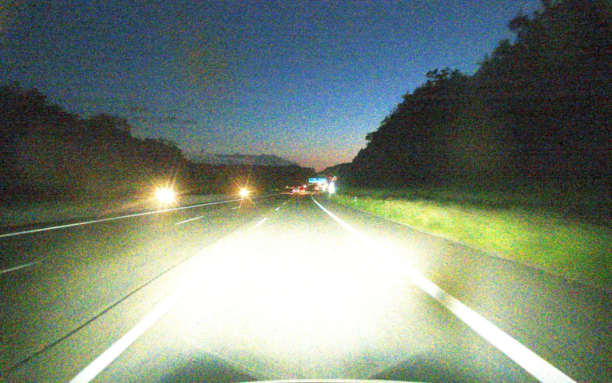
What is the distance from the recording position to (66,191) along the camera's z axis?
72604mm

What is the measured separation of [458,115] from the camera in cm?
6951

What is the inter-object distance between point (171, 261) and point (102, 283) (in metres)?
2.64

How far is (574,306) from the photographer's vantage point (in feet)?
23.2

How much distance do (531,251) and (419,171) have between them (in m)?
45.0

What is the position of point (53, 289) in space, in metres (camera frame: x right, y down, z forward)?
(-3.93, 1.47, 7.84)

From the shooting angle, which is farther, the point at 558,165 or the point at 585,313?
the point at 558,165

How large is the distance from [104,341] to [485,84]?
59347 mm

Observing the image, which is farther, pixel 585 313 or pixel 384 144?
pixel 384 144

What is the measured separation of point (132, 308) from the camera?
668cm

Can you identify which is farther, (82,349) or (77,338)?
(77,338)

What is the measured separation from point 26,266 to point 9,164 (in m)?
56.5

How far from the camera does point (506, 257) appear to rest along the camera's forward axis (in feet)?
40.7

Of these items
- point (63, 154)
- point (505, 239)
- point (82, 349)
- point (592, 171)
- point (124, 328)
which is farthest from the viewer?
point (63, 154)

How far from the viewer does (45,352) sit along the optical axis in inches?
192

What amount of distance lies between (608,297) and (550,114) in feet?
90.7

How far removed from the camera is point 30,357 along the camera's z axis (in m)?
4.74

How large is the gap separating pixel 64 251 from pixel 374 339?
952cm

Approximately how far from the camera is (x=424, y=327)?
236 inches

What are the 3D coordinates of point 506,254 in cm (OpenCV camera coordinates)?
(486, 156, 1283)

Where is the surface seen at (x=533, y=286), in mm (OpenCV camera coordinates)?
(3688, 1552, 8541)

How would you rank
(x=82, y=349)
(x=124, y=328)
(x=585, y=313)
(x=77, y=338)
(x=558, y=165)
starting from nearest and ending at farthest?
1. (x=82, y=349)
2. (x=77, y=338)
3. (x=124, y=328)
4. (x=585, y=313)
5. (x=558, y=165)

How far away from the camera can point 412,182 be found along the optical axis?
54235mm
